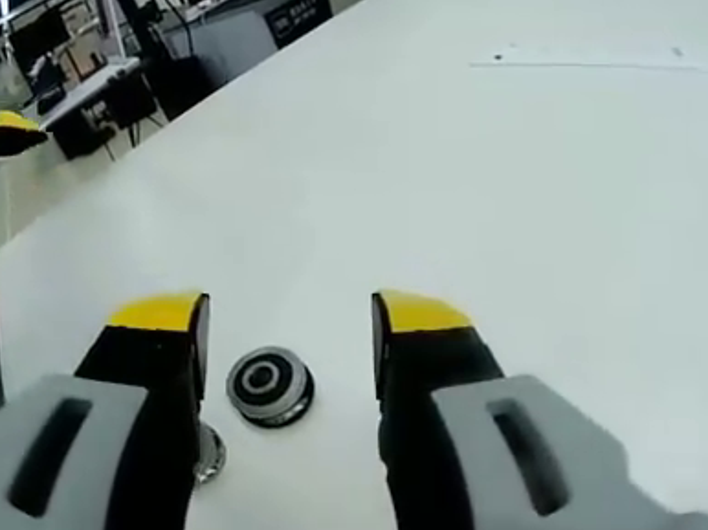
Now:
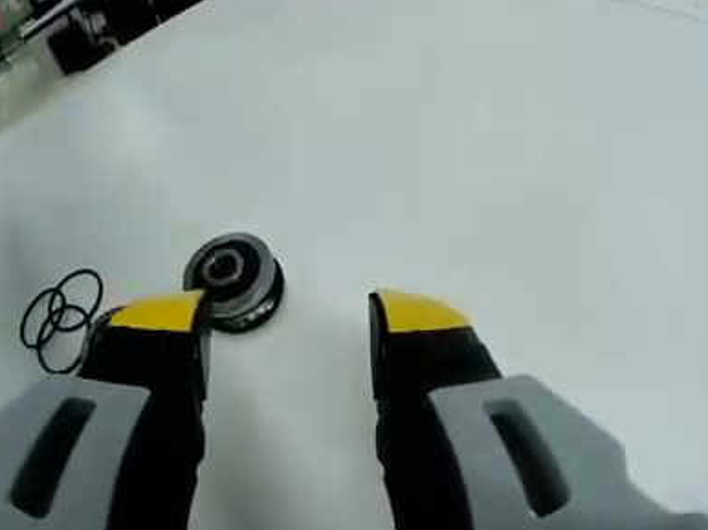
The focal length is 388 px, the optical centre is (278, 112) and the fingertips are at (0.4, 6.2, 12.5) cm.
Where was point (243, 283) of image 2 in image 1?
[278, 390]
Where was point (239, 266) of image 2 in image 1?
[275, 376]
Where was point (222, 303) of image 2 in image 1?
[259, 406]
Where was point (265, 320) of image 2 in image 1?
[297, 418]
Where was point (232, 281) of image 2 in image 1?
[268, 389]
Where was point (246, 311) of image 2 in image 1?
[282, 412]
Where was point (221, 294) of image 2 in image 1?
[258, 400]
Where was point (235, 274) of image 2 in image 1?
[272, 382]
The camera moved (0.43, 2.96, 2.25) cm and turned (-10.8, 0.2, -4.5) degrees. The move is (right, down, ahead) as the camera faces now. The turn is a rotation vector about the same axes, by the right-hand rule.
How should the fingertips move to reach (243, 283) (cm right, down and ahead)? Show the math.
Match in image 1: (278, 390)
Lens distortion: too large to triangulate
Depth by eye ≈ 14.0 cm
Right of the camera ≈ -1.4 cm
Down from the camera ≈ 6.6 cm
From the fingertips = (right, down, depth) − fingertips = (-1.4, 6.6, 14.0) − (0.4, 6.2, 12.5) = (-1.8, 0.4, 1.5) cm
Between the fingers? maybe
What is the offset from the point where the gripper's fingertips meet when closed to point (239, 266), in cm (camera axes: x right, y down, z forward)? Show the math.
Match in image 1: (275, 376)
Lens distortion: too large to triangulate
Depth by eye ≈ 14.6 cm
Right of the camera ≈ -1.6 cm
Down from the camera ≈ 6.2 cm
From the fingertips = (right, down, depth) − fingertips = (-1.6, 6.2, 14.6) − (0.4, 6.2, 12.5) = (-2.0, 0.0, 2.1) cm
Between the fingers? no
